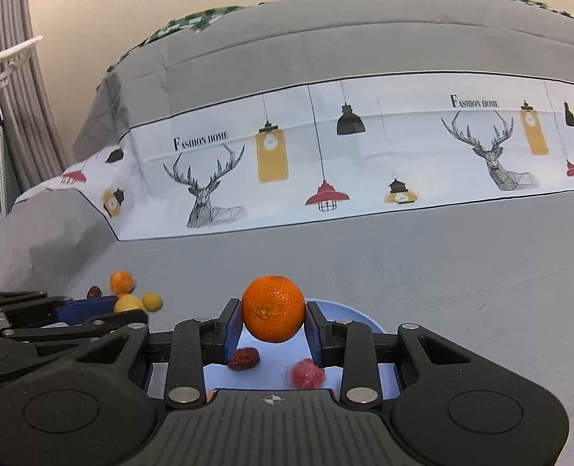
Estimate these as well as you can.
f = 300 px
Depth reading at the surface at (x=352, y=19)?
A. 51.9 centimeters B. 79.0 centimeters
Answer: A.
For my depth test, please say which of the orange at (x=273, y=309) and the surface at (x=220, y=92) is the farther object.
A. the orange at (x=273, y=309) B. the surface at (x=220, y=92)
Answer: B.
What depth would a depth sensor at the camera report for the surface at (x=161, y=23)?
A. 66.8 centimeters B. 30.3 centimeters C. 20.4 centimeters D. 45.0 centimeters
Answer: A.
